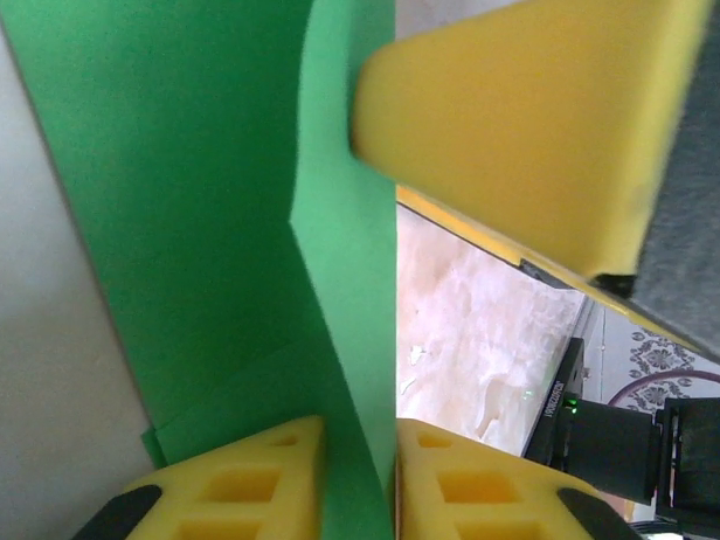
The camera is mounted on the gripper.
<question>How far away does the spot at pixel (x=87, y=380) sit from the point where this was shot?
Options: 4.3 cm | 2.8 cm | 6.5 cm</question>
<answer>6.5 cm</answer>
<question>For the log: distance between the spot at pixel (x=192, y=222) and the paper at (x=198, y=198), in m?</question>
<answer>0.004 m</answer>
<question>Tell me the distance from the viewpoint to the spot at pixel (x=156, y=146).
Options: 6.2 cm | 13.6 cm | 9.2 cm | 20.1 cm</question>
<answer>6.2 cm</answer>
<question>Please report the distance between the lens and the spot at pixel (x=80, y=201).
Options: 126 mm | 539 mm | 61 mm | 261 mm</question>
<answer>61 mm</answer>
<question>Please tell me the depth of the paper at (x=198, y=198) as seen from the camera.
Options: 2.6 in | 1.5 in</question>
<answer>2.6 in</answer>
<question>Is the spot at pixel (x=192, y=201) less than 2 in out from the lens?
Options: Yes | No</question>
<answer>No</answer>
